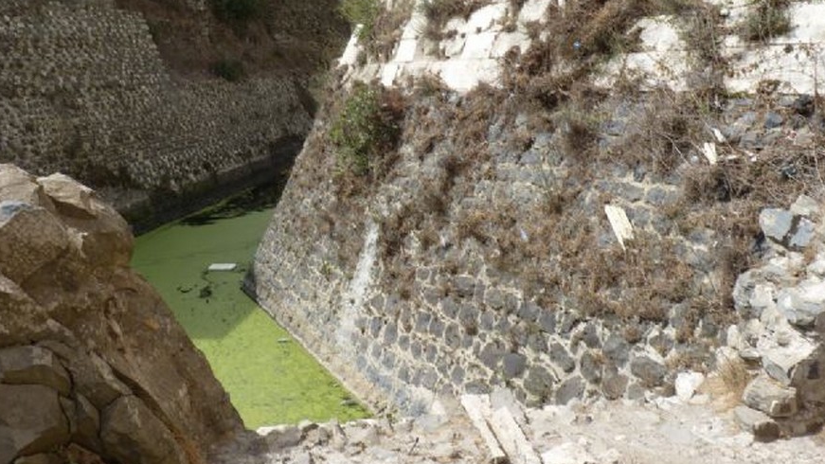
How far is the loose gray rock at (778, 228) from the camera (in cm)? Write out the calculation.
Edge pixels: (759, 215), (792, 231)
True span ≈ 22.4 cm
Apparent span = sqrt((792 - 759)^2 + (231 - 215)^2) = 37 px
Focal length ≈ 740 px
Depth = focal length * true span / apparent span = 740 * 22.4 / 37 = 448.0 cm
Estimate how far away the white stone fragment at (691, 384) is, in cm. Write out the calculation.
Edge pixels: (674, 381), (704, 381)
True span ≈ 18.1 cm
Apparent span = 704 - 674 = 30 px
Depth = focal length * true span / apparent span = 740 * 18.1 / 30 = 446.5 cm
